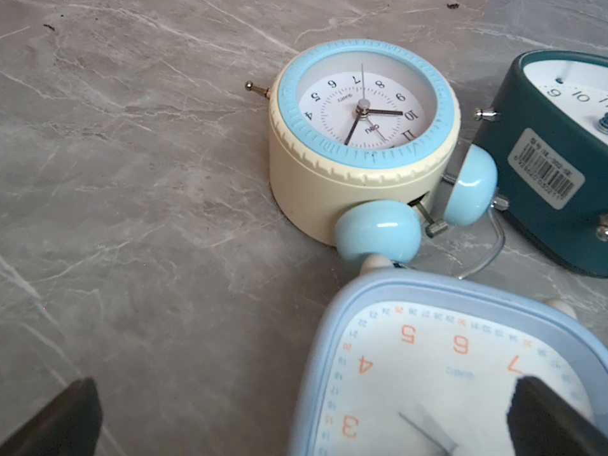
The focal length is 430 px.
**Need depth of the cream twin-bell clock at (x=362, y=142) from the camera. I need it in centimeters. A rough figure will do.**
Approximately 17 cm.

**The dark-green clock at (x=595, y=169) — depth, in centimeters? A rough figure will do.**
Close to 16 cm.

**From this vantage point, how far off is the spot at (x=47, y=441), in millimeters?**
Roughly 82 mm.

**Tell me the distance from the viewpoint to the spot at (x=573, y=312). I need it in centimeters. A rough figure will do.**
18 cm or so.

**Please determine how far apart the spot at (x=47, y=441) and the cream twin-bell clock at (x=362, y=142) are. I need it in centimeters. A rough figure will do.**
13 cm or so.

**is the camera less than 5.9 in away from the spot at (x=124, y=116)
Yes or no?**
no

